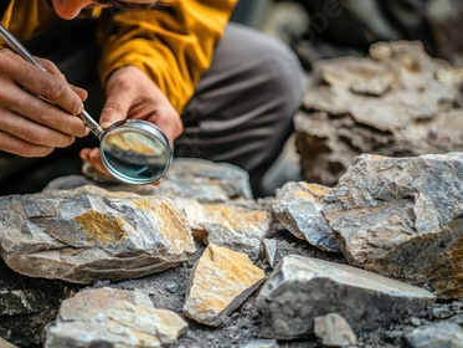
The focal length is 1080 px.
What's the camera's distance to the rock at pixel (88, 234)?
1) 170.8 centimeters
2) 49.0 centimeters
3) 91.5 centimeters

3

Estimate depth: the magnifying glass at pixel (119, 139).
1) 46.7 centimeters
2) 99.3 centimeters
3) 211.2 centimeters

2

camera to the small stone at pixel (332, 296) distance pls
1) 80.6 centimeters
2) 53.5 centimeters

1

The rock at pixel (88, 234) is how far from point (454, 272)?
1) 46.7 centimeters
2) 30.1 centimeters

2

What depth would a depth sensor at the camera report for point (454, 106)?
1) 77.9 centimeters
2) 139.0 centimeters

2

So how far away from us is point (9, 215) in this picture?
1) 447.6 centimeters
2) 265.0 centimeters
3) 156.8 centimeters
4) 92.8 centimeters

4

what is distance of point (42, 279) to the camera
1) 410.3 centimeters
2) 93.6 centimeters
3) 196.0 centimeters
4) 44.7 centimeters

2

